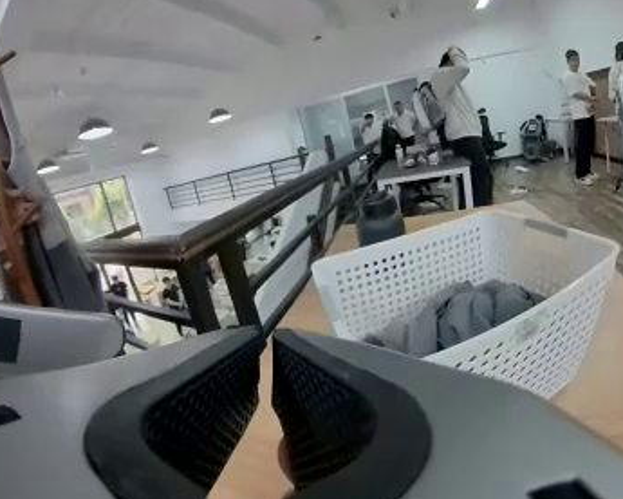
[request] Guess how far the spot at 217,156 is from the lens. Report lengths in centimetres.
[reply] 599.5 centimetres or so.
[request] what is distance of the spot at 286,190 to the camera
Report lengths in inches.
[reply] It's about 38.6 inches away.
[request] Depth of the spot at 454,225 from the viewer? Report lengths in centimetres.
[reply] 43.8 centimetres.
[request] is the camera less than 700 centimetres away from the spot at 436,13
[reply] yes
